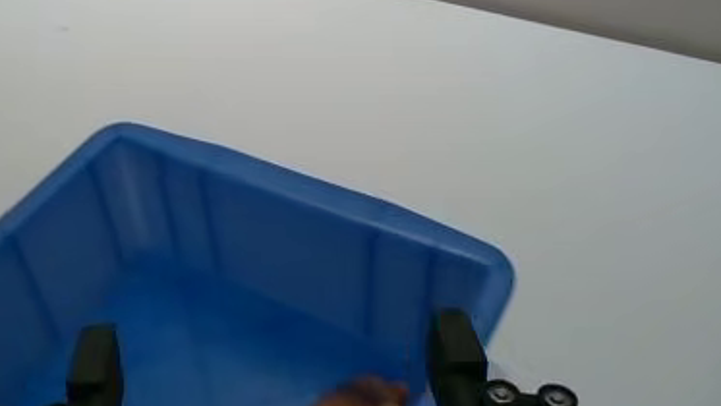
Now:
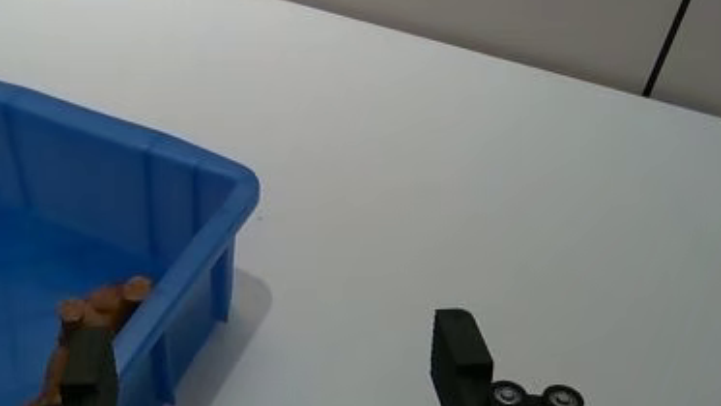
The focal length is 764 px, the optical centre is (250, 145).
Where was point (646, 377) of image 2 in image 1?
out of view
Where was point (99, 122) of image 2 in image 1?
[311, 189]
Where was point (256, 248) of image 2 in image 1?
hidden
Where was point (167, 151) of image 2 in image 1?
[396, 226]
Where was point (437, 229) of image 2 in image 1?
[703, 300]
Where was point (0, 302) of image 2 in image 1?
[201, 389]
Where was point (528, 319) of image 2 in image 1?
out of view
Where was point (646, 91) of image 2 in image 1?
out of view
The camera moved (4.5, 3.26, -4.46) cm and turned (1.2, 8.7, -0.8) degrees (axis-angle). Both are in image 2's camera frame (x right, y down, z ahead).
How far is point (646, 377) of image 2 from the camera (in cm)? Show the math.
In image 1: out of view, so can't triangulate
Depth by eye ≈ 32.5 cm
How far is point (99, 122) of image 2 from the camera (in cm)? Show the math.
In image 1: (311, 189)
Lens distortion: small
Without the rotation = (311, 189) rotated by (-1.2, -8.7, 0.8) degrees = (194, 205)
Parallax in x = 194 - 99 = 95 px
Pixels from centre = 194 - 250 = -56 px
Depth = (focal length * move right - pixels from centre * move ahead) / parallax = (764 * 4.5 - (-56) * (-4.46)) / 95 = (3438 - 249.76) / 95 = 3188.24 / 95 = 33.6 cm
